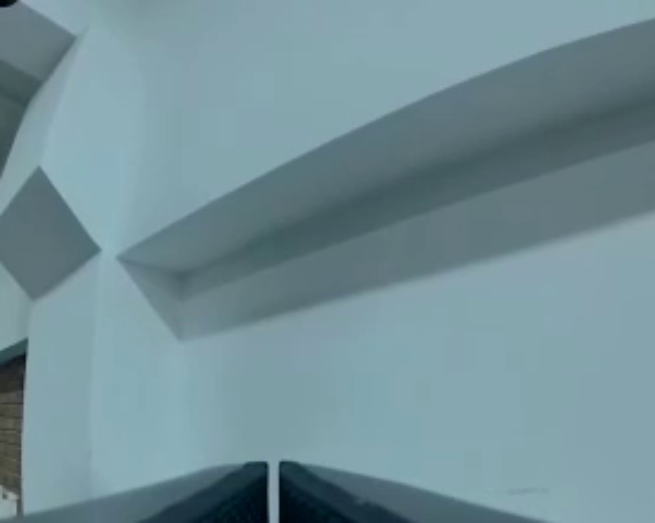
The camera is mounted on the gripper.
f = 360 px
How far into the scene is the spot at pixel (x=410, y=5), counting from the camera? Approximately 42.6 centimetres.
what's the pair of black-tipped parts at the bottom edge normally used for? They're gripper fingers, used to grasp and hold objects.
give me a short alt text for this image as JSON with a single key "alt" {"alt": "Pale surface with a long shadowed recess, seen at a tilt"}
Work out how far the spot at pixel (x=556, y=472) is from the camera's viewpoint. Estimated at 33.9 centimetres.
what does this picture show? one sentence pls A tilted view of a plain pale surface with a long grey recess running across it, a grey diamond shape on the left, and two gripper fingers at the bottom.
How far from the camera would you say the point at (x=582, y=119) is? Its depth is about 42.8 centimetres.
